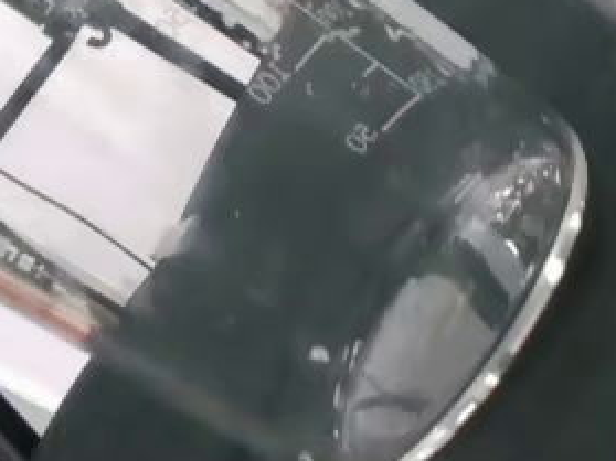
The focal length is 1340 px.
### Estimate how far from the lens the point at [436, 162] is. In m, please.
0.175 metres

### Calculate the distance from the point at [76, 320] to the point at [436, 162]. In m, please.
0.050 metres

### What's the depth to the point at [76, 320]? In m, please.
0.174 metres

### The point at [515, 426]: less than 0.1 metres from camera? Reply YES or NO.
NO

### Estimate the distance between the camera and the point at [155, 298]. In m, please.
0.171 metres

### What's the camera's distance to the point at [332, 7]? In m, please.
0.174 metres

